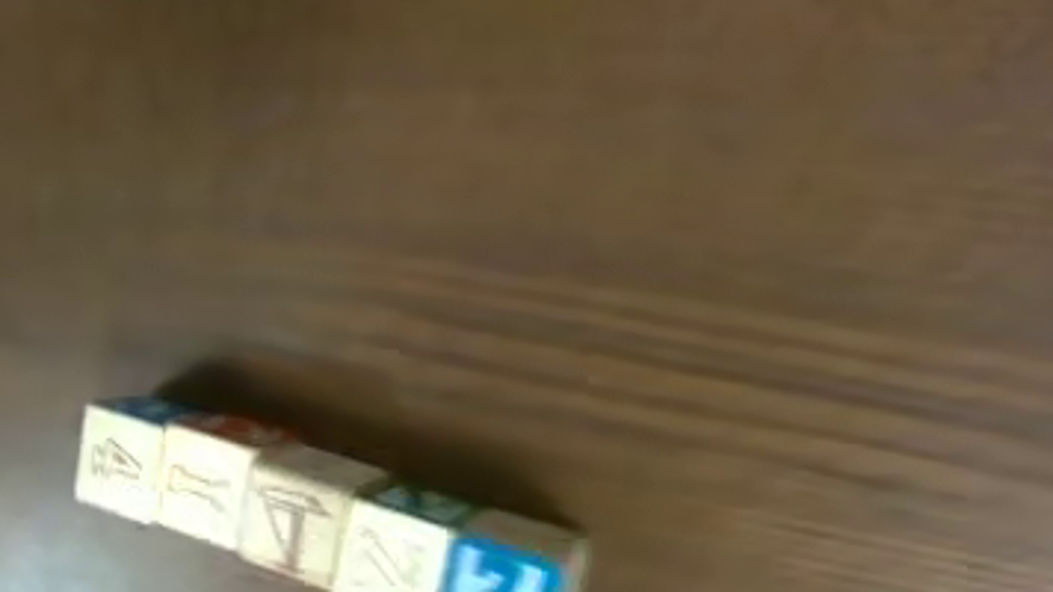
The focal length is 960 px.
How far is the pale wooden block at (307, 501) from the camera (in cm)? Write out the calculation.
Real size ≈ 3.5 cm
Edges: (281, 573), (325, 453)
Size in pixels = sqrt((325 - 281)^2 + (573 - 453)^2) = 128 px
Distance = focal length * real size / size in pixels = 960 * 3.5 / 128 = 26.2 cm
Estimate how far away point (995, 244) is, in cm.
21.9
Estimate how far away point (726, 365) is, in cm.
24.5
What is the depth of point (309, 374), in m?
0.291
